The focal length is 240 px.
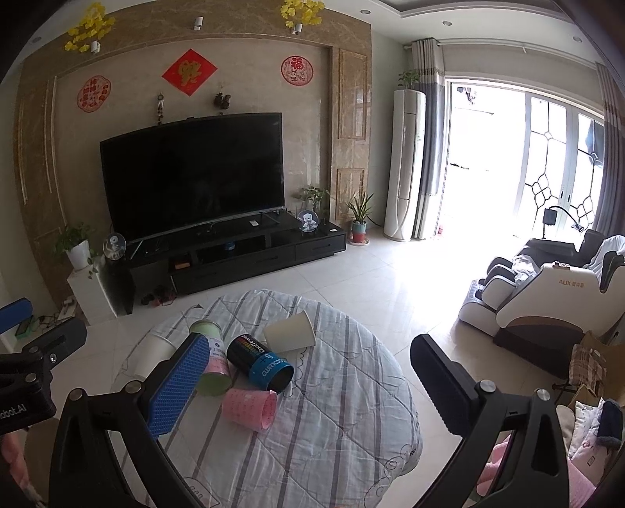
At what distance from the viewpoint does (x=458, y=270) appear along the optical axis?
6.880 feet

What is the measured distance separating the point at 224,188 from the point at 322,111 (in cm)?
120.3

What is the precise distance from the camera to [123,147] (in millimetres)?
1146

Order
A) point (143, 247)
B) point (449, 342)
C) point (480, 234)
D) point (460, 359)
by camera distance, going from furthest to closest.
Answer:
point (480, 234), point (143, 247), point (449, 342), point (460, 359)

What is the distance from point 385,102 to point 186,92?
2.016 m

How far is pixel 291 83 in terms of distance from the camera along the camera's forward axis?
5.489 feet

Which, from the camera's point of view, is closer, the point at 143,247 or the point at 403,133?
the point at 143,247

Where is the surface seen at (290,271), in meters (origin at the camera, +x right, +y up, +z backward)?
(-0.145, -0.029, -2.047)

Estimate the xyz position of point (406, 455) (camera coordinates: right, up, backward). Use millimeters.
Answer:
(150, -286, -262)

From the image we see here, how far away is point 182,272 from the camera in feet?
5.283

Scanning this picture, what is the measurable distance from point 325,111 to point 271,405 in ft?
7.794

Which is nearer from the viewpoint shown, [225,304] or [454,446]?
[225,304]

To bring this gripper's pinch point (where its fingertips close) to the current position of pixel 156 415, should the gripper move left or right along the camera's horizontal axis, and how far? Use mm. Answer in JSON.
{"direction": "left", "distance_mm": 53}

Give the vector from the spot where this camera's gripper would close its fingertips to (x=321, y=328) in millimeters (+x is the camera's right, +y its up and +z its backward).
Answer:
(28, -94, -375)

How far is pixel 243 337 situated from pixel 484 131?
373.8cm

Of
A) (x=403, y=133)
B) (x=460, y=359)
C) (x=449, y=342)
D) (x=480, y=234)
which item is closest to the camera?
(x=460, y=359)

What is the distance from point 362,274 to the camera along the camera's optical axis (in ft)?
6.623

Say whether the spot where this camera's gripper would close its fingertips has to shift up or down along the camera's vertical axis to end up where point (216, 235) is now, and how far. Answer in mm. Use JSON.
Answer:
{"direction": "up", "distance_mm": 280}

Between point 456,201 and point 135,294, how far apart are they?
162.81 inches

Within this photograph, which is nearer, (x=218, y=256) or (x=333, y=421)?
(x=333, y=421)

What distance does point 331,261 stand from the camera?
220.8 centimetres

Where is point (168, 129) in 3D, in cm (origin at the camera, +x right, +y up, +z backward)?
(-97.0, 96.6, -127.3)

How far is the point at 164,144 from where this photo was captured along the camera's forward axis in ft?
4.305

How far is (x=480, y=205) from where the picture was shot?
2.748 m

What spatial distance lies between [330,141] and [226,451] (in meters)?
2.362

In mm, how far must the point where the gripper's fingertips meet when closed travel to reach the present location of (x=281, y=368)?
256

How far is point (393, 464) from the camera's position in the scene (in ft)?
0.818
